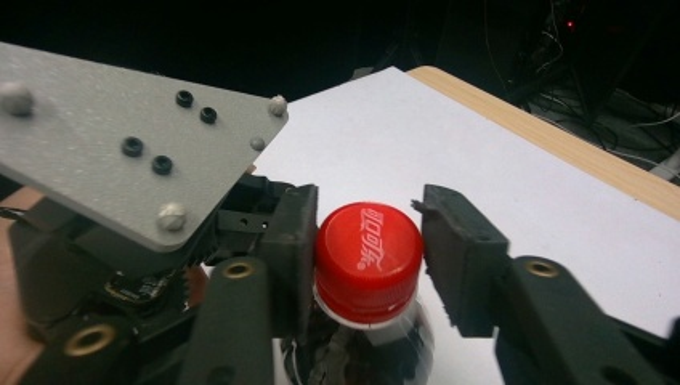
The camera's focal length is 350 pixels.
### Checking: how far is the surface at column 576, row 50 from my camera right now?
60.0 inches

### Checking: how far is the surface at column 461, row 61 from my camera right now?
55.7 inches

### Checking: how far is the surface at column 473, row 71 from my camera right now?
55.6 inches

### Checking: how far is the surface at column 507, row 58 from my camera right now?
52.6 inches

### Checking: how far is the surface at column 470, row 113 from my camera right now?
19.6 inches

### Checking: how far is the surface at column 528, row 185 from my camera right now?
15.6 inches

